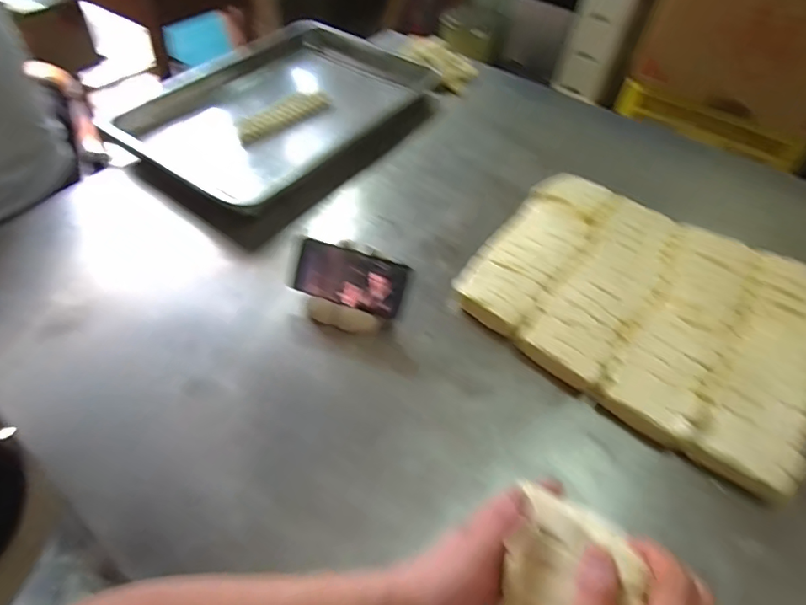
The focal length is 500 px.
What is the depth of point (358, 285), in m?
0.674
